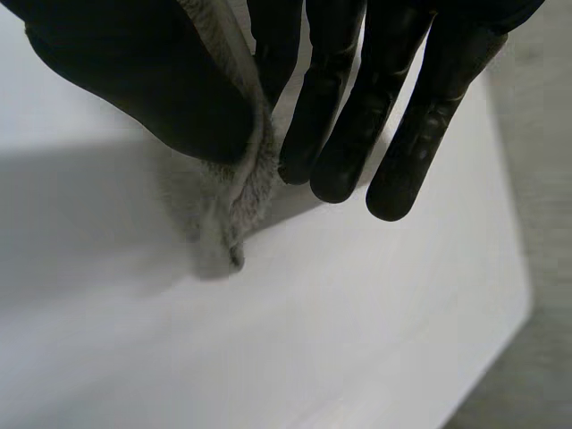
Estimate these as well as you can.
1. Of the two, the spot at pixel column 470, row 237 and the spot at pixel column 16, row 35, which one is farther back?
the spot at pixel column 470, row 237
2. Of the spot at pixel column 439, row 258 and the spot at pixel column 533, row 136, is the latter farther from the camera?
yep
3. Distance of the spot at pixel column 528, row 330 from the lens? Roughly is fine. Say it as you would aloud.
twenty-six inches
4. Depth ordering question: the spot at pixel column 342, row 333 in front of the spot at pixel column 188, row 202 relative to the camera?
nope
5. How far are the spot at pixel column 342, row 333 and the spot at pixel column 528, row 330 from each other? Roughly is fine. Say it as you would aloud.
twenty-one inches
6. Estimate how far the spot at pixel column 439, row 258 lies from the spot at pixel column 533, row 136 in the physical scene. Roughly is fine. Say it as you would aloud.
thirteen inches
7. I want to know how far the spot at pixel column 470, row 237 is from the spot at pixel column 16, row 35. Roughly is fine. Say it as you would aloud.
twenty-two inches
